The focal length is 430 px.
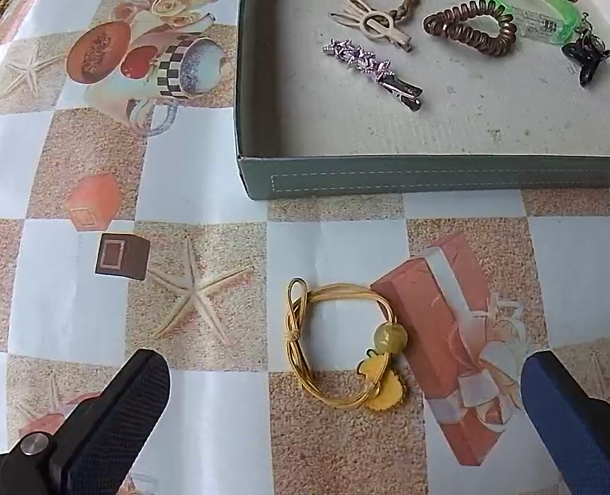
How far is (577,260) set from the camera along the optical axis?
7.24 inches

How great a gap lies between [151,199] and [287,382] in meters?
0.104

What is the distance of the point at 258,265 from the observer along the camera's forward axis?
18.4 cm

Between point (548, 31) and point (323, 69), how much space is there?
6.10 inches

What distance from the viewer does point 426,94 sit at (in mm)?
211

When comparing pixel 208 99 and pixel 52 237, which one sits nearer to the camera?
pixel 52 237

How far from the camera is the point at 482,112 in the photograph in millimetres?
208

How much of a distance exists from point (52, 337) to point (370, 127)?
0.601ft

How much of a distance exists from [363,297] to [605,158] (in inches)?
5.31

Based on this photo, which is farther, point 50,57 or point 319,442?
point 50,57

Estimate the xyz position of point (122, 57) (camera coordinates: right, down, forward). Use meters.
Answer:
(-0.111, -0.110, 0.218)

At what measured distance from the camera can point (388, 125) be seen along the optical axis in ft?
0.673

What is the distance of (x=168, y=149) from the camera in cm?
20.1

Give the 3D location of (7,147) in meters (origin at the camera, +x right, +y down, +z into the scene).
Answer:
(-0.171, -0.054, 0.194)

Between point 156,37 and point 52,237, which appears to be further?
point 156,37

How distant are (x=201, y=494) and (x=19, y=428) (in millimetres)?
90

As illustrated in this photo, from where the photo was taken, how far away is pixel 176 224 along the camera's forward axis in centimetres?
19.0

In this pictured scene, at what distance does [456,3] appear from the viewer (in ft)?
0.782

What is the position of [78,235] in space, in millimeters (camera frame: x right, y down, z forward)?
(-108, -5, 183)

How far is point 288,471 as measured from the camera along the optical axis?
15.5 centimetres

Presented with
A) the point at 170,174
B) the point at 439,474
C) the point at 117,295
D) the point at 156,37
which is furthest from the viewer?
the point at 156,37

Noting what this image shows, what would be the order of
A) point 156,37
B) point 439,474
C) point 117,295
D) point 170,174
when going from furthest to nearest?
point 156,37, point 170,174, point 117,295, point 439,474

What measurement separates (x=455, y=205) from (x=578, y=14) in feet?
0.629
